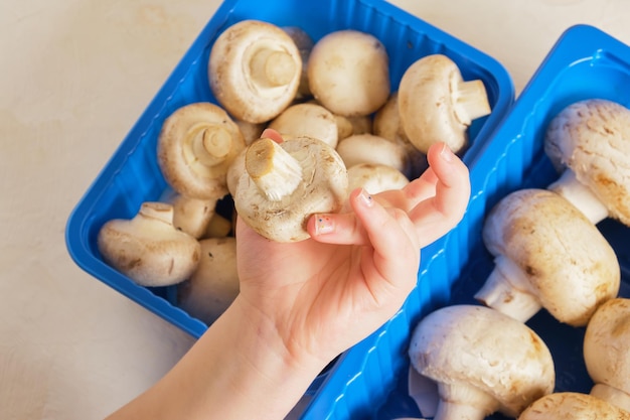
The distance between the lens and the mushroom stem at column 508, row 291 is 41 centimetres.
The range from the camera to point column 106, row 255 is 41 centimetres.
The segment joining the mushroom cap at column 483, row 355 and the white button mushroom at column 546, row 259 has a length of 4 centimetres.
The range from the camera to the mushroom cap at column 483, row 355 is 38 centimetres.
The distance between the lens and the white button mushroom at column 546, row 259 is 40 centimetres.
